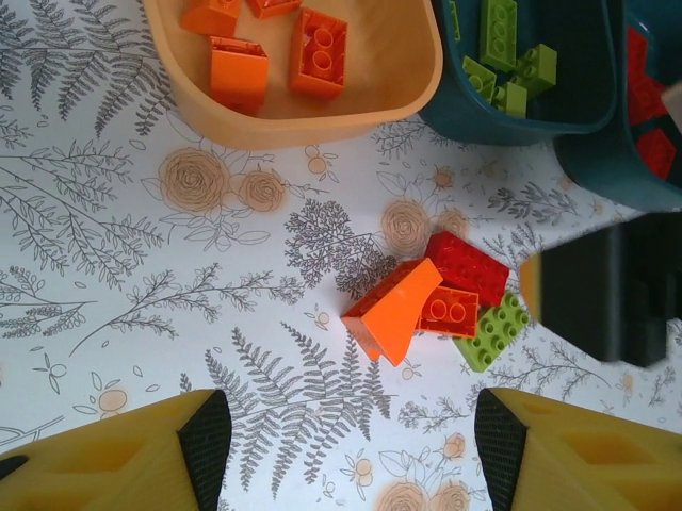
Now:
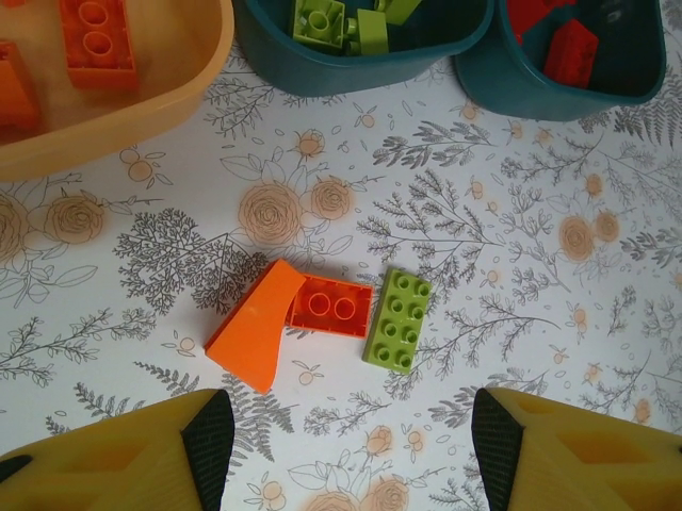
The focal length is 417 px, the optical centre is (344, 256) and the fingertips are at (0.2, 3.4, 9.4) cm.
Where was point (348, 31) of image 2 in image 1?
[497, 96]
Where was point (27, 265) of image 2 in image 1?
[220, 218]
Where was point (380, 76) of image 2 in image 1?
[512, 136]
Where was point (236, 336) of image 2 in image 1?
[385, 311]
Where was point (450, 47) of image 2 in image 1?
[573, 127]
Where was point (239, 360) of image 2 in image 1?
[384, 332]
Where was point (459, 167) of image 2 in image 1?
[551, 227]
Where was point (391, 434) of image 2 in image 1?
[464, 444]
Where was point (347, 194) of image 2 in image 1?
[464, 226]
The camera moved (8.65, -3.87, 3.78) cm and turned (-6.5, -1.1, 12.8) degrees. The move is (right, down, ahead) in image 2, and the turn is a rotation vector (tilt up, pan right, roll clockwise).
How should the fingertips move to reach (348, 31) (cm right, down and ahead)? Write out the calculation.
In image 1: (497, 96)
Lens distortion: small
With the camera's turn undone = (497, 96) rotated by (6.5, 1.1, -12.8) degrees = (468, 4)
Shift in x = 468 - 348 = 120 px
Pixels from centre = 468 - 344 = 124 px
Depth = (focal length × move right - pixels from centre × move ahead) / shift = (417 × 8.65 - 124 × 3.78) / 120 = (3607.05 - 468.72) / 120 = 3138.33 / 120 = 26.2 cm
Right of the camera ≈ 0.3 cm
Down from the camera ≈ -14.3 cm
From the fingertips = (right, down, depth) - fingertips = (0.3, -14.3, 26.2) - (0.2, 3.4, 9.4) = (0.1, -17.7, 16.8) cm
Between the fingers? no
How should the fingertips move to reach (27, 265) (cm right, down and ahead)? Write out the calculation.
In image 1: (220, 218)
Lens distortion: small
With the camera's turn undone = (220, 218) rotated by (6.5, 1.1, -12.8) degrees = (216, 198)
Shift in x = 216 - 27 = 189 px
Pixels from centre = 216 - 344 = -128 px
Depth = (focal length × move right - pixels from centre × move ahead) / shift = (417 × 8.65 - (-128) × 3.78) / 189 = (3607.05 - (-483.84)) / 189 = 4090.89 / 189 = 21.6 cm
Right of the camera ≈ -16.7 cm
Down from the camera ≈ 0.5 cm
From the fingertips = (right, down, depth) - fingertips = (-16.7, 0.5, 21.6) - (0.2, 3.4, 9.4) = (-16.9, -2.9, 12.2) cm
Between the fingers? no
